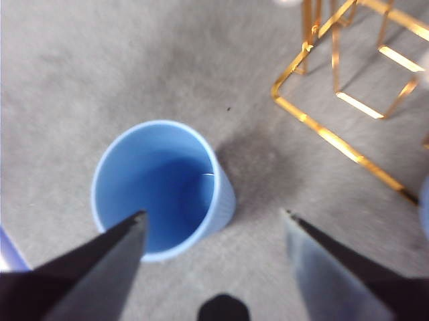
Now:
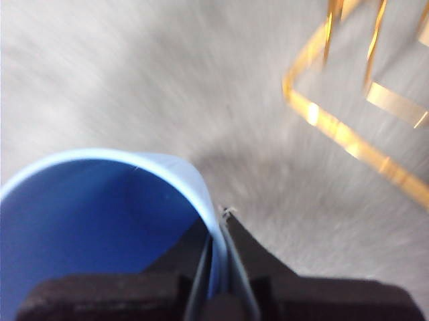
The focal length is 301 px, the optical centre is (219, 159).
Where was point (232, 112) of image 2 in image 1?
[231, 111]
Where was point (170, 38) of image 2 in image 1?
[183, 52]
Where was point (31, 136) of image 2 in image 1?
[63, 128]
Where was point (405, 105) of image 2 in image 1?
[365, 109]
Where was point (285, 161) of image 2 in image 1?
[272, 150]
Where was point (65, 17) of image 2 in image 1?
[95, 31]
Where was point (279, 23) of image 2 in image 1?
[271, 44]
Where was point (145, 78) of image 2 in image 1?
[162, 83]
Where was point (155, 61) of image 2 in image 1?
[170, 70]
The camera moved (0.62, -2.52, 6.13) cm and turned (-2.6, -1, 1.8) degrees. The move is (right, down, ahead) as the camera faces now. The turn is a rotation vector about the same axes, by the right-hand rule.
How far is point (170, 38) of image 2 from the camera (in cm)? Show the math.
Match in image 1: (183, 52)
Lens distortion: small
Corrected for the turn = (183, 52) rotated by (2.6, 1, -1.8) degrees = (184, 38)
Shift in x = 184 - 170 = 14 px
Pixels from centre = 184 - 219 = -35 px
Depth = (focal length * move right - pixels from centre * move ahead) / shift = (301 * 0.62 - (-35) * 6.13) / 14 = (186.62 - (-214.55)) / 14 = 401.17 / 14 = 28.7 cm
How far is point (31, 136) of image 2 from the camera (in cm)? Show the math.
Match in image 1: (63, 128)
Lens distortion: small
Corrected for the turn = (63, 128) rotated by (2.6, 1, -1.8) degrees = (68, 119)
Shift in x = 68 - 31 = 37 px
Pixels from centre = 68 - 219 = -151 px
Depth = (focal length * move right - pixels from centre * move ahead) / shift = (301 * 0.62 - (-151) * 6.13) / 37 = (186.62 - (-925.63)) / 37 = 1112.25 / 37 = 30.1 cm
